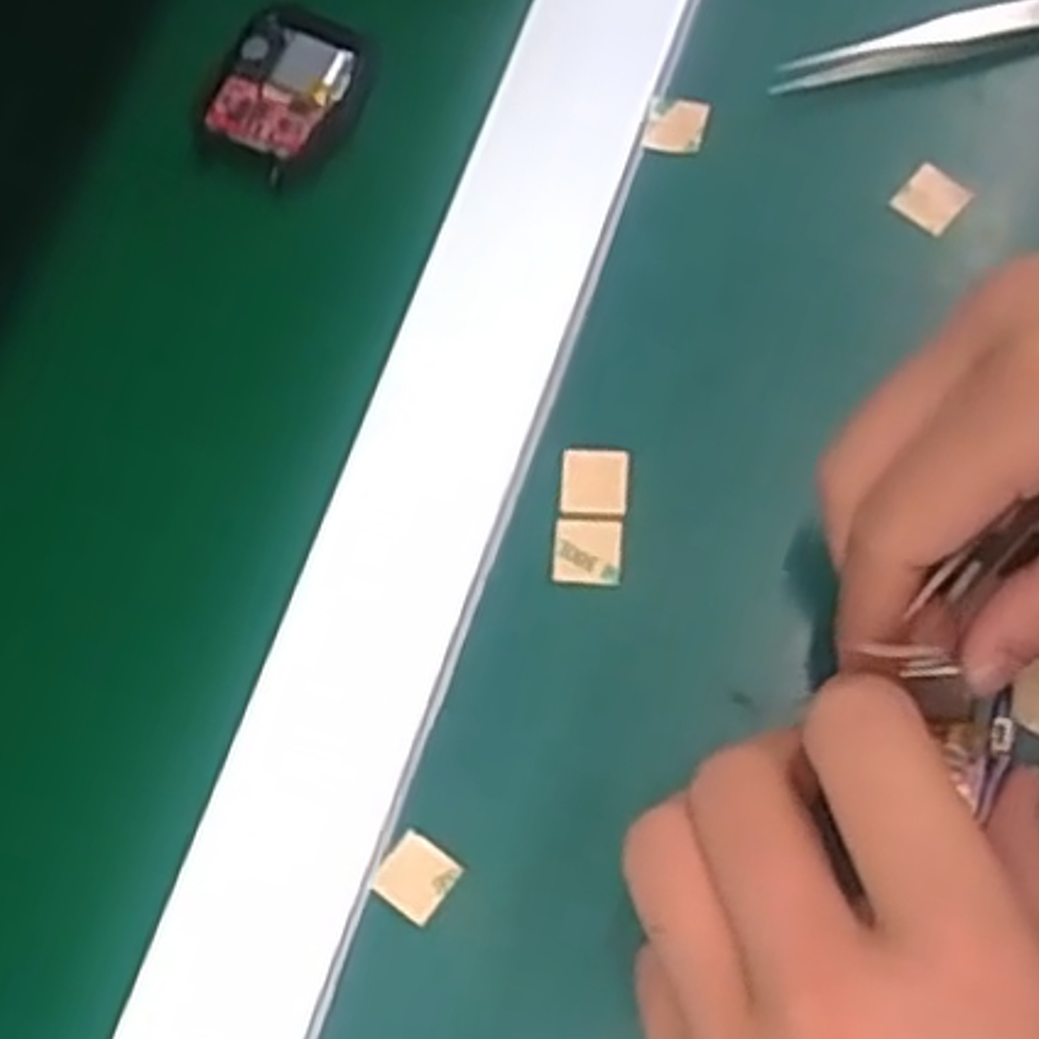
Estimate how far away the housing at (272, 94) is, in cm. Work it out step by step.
Endpoints: (353, 32), (269, 180)
True size ≈ 4.4 cm
Apparent size = √((353 − 269)² + (180 − 32)²) = 170 px
Focal length ≈ 1430 px
Distance = focal length × true size / apparent size = 1430 × 4.4 / 170 = 37.0 cm
